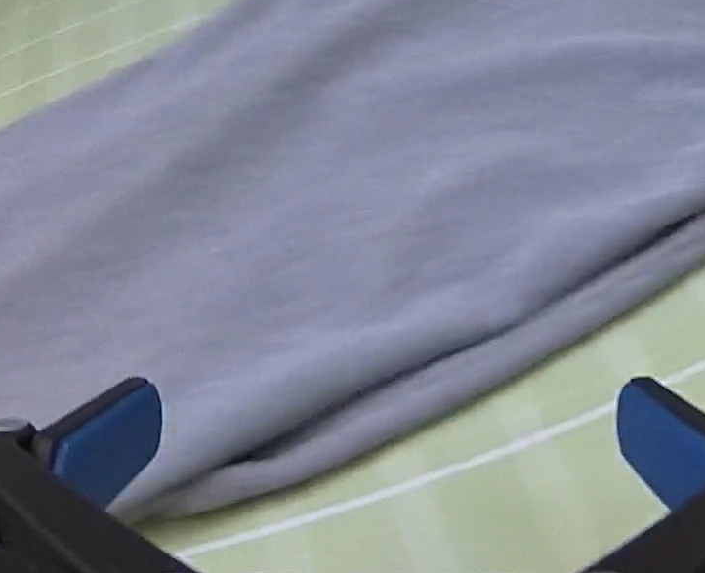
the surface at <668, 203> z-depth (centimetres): 23
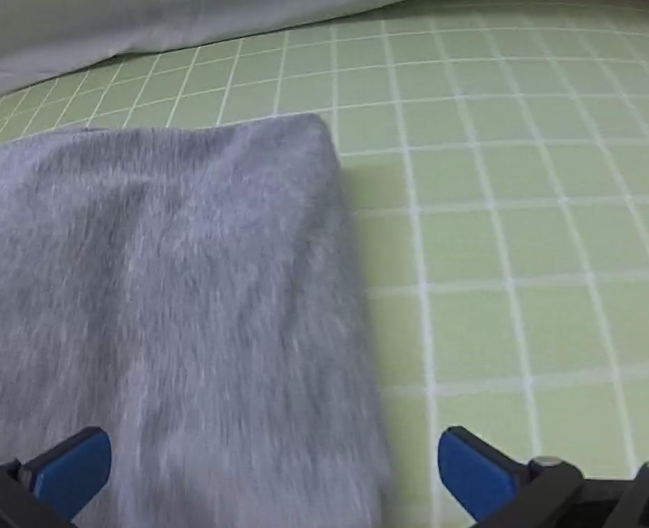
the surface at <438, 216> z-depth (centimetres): 26
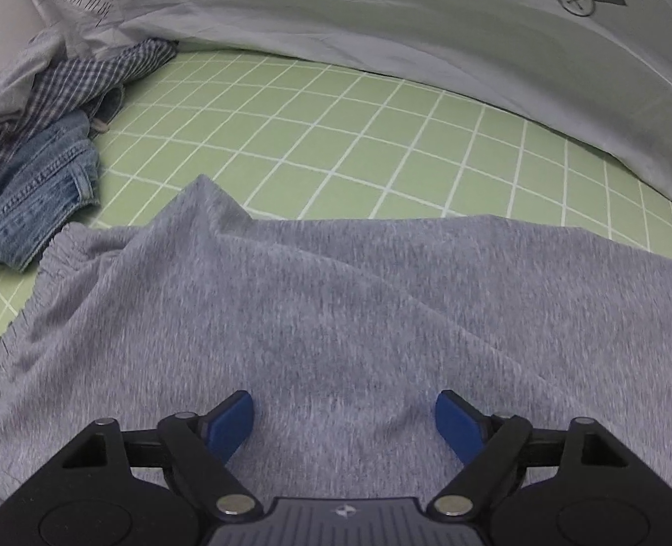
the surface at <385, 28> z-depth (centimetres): 28
